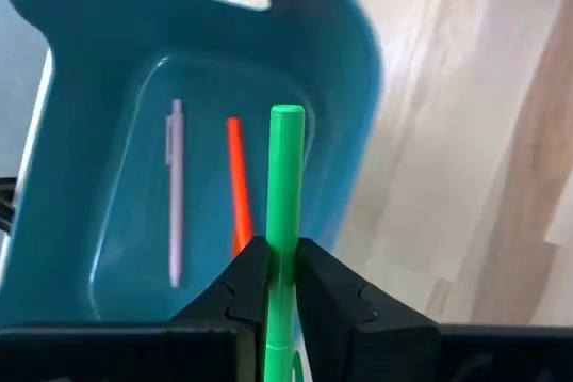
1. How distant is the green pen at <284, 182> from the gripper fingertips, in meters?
Something like 0.027m.
